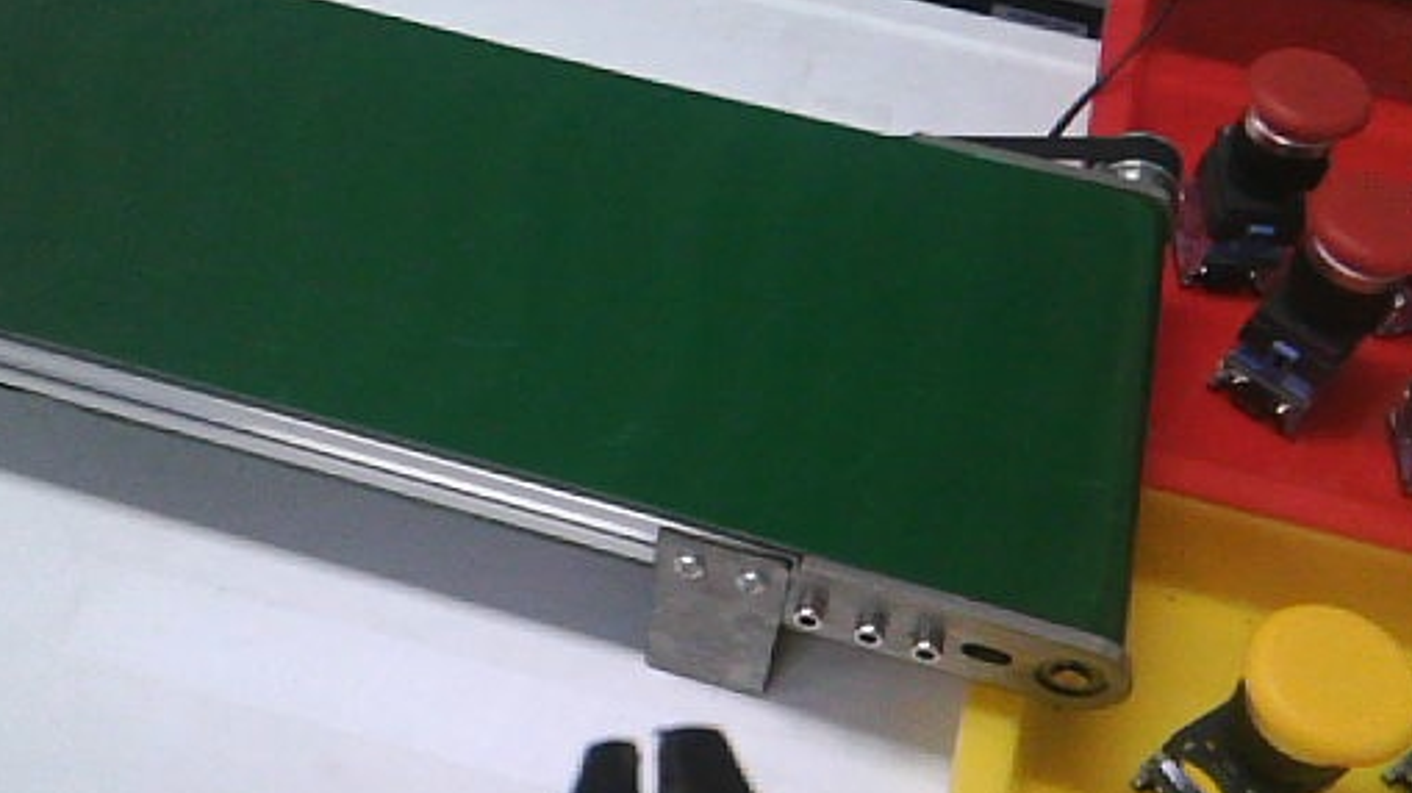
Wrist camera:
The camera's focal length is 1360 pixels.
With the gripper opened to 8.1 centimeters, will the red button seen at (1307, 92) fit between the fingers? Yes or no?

yes

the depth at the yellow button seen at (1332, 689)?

around 29.8 centimeters

